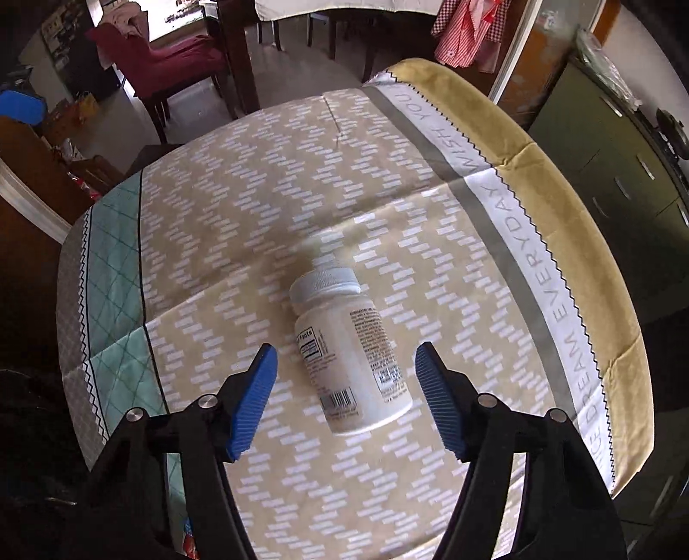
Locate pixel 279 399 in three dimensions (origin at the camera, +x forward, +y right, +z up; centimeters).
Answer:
(14.9, -3.8, -7.1)

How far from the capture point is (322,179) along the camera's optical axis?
202 mm

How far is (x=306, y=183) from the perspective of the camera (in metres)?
0.201

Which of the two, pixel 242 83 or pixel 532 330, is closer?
pixel 532 330

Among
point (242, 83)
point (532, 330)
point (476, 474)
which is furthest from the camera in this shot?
point (242, 83)

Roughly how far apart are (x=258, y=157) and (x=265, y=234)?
84 mm

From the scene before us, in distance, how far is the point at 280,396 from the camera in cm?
15.0

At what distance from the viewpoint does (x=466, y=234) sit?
0.189m

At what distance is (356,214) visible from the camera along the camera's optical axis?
192mm

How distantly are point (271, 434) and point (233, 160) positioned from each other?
225 millimetres

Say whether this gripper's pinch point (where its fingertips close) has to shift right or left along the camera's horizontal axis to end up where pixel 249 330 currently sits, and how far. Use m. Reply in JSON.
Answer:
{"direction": "left", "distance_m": 0.061}

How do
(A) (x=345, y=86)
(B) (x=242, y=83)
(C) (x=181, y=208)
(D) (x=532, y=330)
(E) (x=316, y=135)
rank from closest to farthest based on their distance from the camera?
1. (D) (x=532, y=330)
2. (C) (x=181, y=208)
3. (E) (x=316, y=135)
4. (B) (x=242, y=83)
5. (A) (x=345, y=86)

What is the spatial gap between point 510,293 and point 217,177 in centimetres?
26.2

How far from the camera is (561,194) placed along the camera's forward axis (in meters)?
0.188

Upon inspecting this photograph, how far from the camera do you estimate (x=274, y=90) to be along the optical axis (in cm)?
136.6

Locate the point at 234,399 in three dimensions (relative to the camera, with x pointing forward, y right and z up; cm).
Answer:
(7.8, -3.6, -3.9)

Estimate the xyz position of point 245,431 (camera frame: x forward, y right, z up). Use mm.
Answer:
(75, -32, -49)

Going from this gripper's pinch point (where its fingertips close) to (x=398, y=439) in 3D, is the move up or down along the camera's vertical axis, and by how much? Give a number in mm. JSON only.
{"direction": "down", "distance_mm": 59}

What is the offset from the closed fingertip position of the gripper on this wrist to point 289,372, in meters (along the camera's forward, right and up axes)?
(0.026, -0.034, -0.018)

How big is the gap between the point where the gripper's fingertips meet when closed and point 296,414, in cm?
5.4

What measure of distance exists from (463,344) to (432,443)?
2.71 inches

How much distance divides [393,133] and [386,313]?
175 millimetres

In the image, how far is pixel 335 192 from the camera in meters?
0.198

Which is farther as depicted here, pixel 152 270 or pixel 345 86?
pixel 345 86

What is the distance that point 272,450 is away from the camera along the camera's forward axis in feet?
0.452

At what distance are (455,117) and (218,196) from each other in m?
0.268

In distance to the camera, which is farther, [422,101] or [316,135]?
[422,101]
